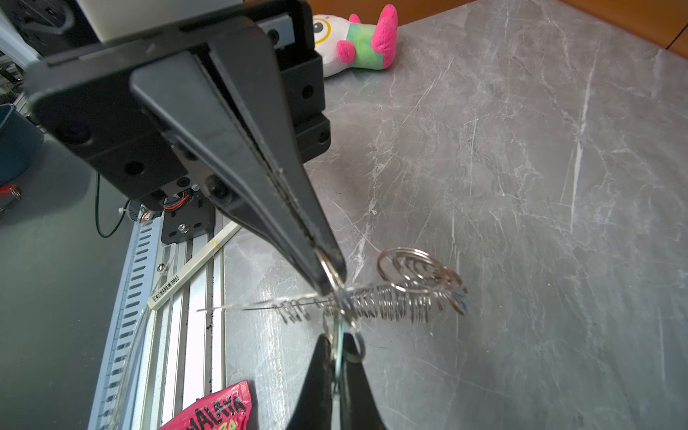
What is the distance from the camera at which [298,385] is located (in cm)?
22.1

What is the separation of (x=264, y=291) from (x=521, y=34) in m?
0.60

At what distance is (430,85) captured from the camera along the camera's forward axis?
41.0 cm

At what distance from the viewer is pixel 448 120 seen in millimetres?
361

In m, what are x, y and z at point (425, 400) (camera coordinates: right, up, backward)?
(0.074, -0.148, -0.201)

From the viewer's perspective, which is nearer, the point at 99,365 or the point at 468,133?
the point at 99,365

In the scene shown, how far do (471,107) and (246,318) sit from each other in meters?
0.41

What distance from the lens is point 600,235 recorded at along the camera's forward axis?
0.807ft

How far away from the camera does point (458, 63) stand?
1.408 ft

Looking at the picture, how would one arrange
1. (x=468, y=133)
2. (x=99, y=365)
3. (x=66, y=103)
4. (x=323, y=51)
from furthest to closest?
(x=323, y=51) → (x=468, y=133) → (x=99, y=365) → (x=66, y=103)

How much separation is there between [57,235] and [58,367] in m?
0.20

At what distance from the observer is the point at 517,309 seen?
22.4cm

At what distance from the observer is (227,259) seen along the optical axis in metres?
0.30

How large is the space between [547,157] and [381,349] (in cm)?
29.8

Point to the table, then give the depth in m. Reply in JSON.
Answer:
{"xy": [521, 185], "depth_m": 0.288}

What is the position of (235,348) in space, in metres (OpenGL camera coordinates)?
(-0.103, -0.131, -0.245)

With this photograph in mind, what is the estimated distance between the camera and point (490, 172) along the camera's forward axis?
303 mm

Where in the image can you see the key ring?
(408, 277)

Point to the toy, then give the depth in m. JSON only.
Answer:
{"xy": [357, 40], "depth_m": 0.410}
